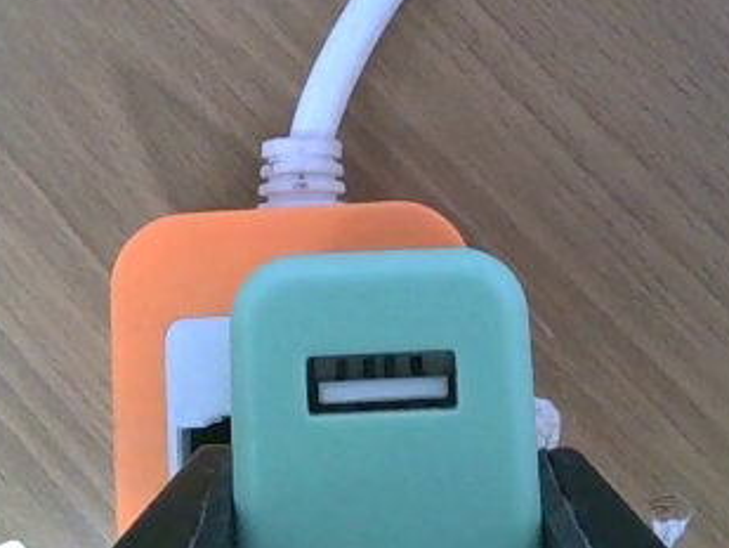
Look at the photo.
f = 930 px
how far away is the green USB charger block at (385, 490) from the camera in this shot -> 0.078m
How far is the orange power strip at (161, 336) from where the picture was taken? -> 0.123m
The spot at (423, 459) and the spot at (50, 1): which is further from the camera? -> the spot at (50, 1)
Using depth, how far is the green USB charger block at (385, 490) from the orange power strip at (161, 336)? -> 0.054m
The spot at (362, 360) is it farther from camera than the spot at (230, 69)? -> no
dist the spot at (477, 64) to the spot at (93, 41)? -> 0.067m
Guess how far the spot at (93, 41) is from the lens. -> 0.159m
